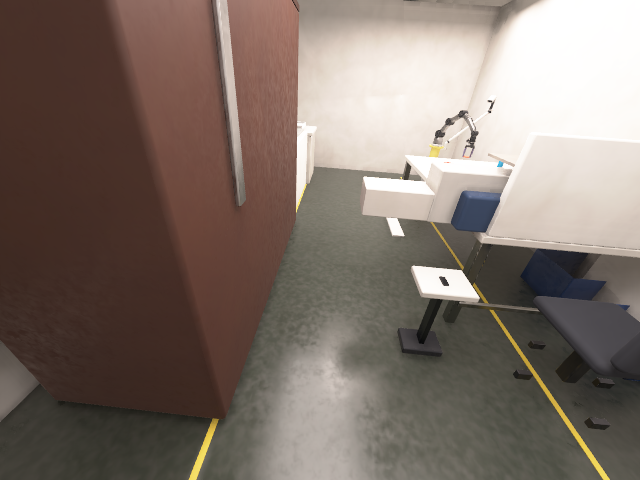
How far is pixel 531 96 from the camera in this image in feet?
10.01

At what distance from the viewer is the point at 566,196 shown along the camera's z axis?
1.28 metres

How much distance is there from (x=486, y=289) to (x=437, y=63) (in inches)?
158.67

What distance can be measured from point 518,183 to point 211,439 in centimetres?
193.2

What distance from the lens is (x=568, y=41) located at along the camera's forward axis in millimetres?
2612

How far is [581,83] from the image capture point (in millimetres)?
2428

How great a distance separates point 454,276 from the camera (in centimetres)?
143.8

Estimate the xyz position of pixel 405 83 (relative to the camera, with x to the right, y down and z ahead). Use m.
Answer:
(1.511, -2.766, 4.426)

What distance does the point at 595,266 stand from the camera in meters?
1.95

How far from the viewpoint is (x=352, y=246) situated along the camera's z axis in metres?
2.66

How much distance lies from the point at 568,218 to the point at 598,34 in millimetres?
2371

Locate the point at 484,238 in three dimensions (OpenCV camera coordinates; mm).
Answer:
(945, -9, 1439)

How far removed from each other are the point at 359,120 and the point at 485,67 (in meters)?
2.14

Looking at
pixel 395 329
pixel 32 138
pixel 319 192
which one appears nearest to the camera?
pixel 32 138

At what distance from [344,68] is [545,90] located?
2932 mm

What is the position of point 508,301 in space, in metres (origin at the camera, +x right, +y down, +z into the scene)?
(1.567, 0.511, 2.081)

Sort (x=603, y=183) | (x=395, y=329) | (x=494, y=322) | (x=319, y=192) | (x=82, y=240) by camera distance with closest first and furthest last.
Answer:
(x=82, y=240) < (x=603, y=183) < (x=395, y=329) < (x=494, y=322) < (x=319, y=192)

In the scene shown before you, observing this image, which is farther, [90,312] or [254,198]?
[254,198]

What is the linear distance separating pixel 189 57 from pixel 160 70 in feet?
0.48

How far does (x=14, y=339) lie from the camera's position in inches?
39.05

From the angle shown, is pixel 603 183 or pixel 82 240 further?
pixel 603 183

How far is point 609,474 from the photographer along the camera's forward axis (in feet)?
3.73
